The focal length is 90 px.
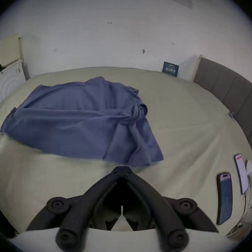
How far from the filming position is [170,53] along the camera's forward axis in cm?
66.9

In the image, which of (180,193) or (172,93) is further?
(172,93)

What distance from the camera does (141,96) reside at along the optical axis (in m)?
0.346

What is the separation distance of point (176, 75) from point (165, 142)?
0.962 meters

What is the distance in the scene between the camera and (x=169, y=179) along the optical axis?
0.149 metres

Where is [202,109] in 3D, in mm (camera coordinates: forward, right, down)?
(332, 349, -78)

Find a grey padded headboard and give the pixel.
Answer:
[239,101]

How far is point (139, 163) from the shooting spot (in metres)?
0.156

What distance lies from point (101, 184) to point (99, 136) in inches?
5.13

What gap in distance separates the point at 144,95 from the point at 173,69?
29.82 inches

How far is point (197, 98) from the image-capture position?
0.408 meters

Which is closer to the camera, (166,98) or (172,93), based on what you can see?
(166,98)

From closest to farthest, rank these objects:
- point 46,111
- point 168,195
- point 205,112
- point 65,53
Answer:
point 168,195
point 46,111
point 205,112
point 65,53

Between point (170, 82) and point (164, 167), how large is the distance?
563 mm

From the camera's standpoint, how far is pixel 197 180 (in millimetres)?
142

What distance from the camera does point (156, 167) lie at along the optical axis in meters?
0.167

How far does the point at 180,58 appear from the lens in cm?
68.9

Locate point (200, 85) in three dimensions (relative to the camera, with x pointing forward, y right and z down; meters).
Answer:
(0.644, 0.703, -0.387)
